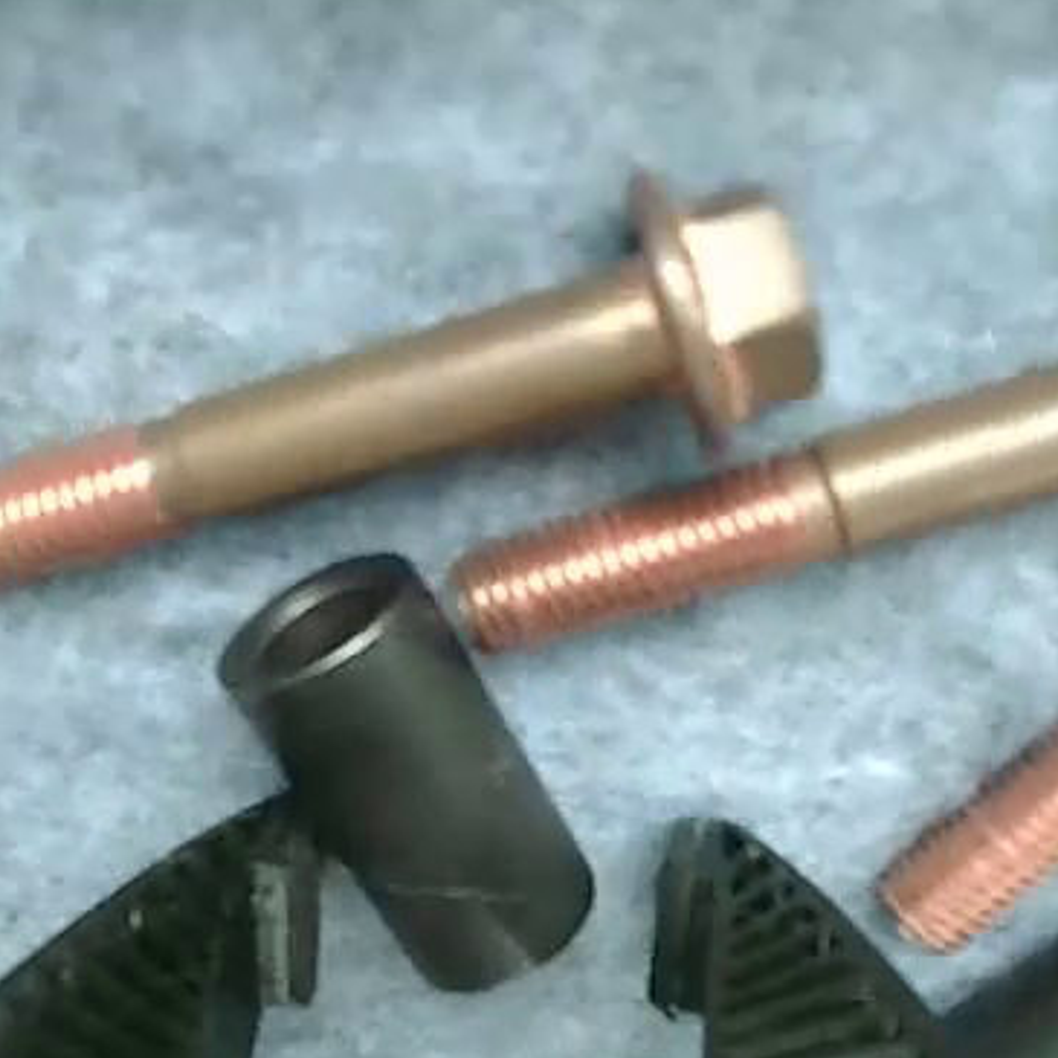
What's the grasp width for the short black metal sleeve at pixel (352, 673)? Tell me briefly. 0.018 meters, roughly.
Measure longest side of the short black metal sleeve at pixel (352, 673). Tell me briefly. Estimated 0.038 meters.
Estimate depth: the short black metal sleeve at pixel (352, 673). Tell me briefly. Estimated at 0.095 meters.
